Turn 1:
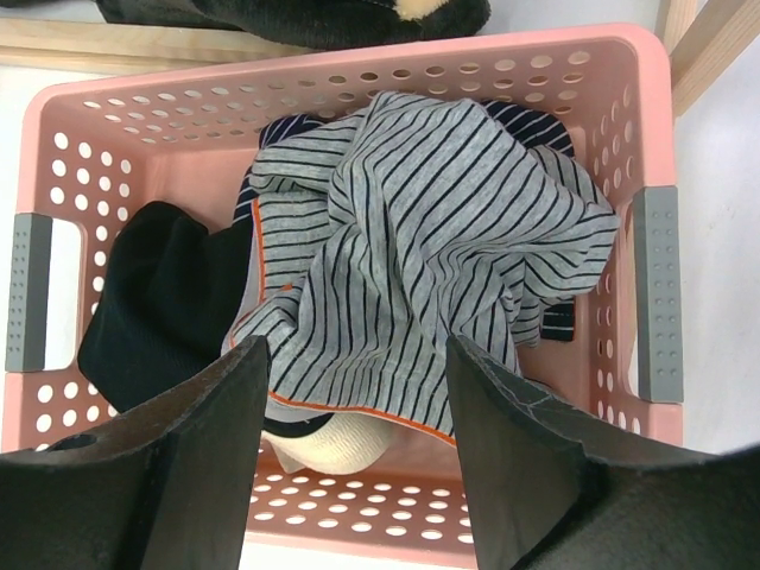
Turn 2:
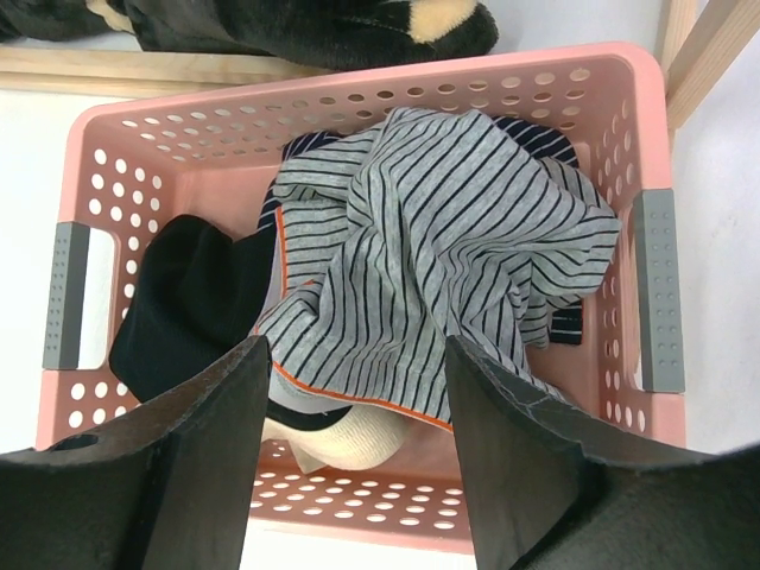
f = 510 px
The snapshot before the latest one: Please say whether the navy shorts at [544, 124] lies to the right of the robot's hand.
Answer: yes
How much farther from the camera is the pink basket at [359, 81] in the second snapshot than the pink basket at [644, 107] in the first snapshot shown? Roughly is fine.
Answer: 2 inches
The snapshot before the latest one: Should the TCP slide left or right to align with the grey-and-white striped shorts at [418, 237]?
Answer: right
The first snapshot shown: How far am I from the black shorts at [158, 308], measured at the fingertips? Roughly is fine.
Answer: 5 inches
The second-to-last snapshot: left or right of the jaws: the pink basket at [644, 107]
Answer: right
